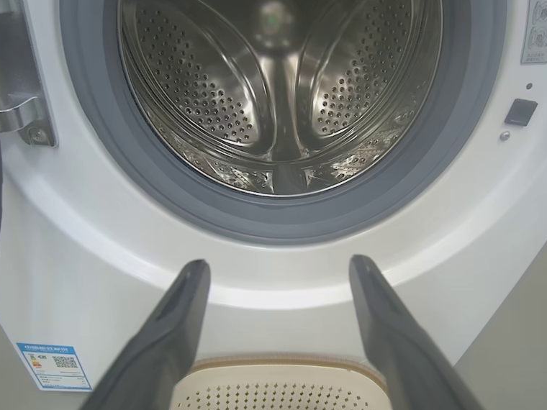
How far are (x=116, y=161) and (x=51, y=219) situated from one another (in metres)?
0.079

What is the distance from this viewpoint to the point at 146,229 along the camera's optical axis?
34.2 cm

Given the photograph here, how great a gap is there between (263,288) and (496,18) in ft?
1.050

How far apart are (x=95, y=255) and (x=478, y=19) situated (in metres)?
0.372

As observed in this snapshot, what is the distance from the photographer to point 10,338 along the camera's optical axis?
1.314 ft

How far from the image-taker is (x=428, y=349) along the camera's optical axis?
0.237ft

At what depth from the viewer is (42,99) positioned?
0.264 metres

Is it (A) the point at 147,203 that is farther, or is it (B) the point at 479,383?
(B) the point at 479,383

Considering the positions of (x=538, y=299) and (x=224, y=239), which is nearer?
(x=224, y=239)

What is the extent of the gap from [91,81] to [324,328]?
342mm

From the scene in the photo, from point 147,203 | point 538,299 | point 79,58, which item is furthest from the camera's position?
point 538,299

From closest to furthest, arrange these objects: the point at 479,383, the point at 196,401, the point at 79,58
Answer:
the point at 79,58, the point at 196,401, the point at 479,383

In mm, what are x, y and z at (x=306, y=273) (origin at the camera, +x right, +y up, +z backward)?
(36, -75, -385)

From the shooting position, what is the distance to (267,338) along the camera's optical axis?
422 mm

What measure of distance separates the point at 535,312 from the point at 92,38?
0.891 meters

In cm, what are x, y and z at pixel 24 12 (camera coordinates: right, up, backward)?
(-16.2, 12.6, -23.3)

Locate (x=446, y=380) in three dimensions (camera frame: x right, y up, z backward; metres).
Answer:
(0.033, -0.033, -0.065)

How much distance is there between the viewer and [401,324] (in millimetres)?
80

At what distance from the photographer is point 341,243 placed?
36.6 centimetres

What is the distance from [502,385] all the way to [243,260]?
0.517m

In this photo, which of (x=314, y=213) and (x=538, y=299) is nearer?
(x=314, y=213)

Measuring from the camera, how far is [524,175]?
31.2 centimetres

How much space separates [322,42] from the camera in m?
0.539
